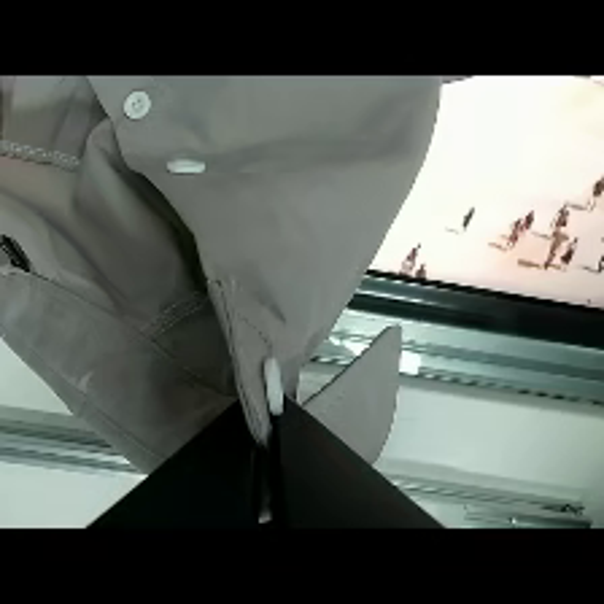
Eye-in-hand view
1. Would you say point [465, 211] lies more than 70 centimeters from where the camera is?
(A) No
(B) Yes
(A)
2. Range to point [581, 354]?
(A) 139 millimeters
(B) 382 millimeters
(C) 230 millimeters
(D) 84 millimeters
(B)
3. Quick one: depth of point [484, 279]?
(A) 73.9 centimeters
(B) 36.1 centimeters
(B)
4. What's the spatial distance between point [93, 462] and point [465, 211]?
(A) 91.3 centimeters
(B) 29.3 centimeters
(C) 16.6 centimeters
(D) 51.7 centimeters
(B)
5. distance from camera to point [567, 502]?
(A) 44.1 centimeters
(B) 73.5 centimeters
(A)
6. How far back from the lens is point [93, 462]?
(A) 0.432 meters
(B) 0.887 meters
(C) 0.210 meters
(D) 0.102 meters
(A)
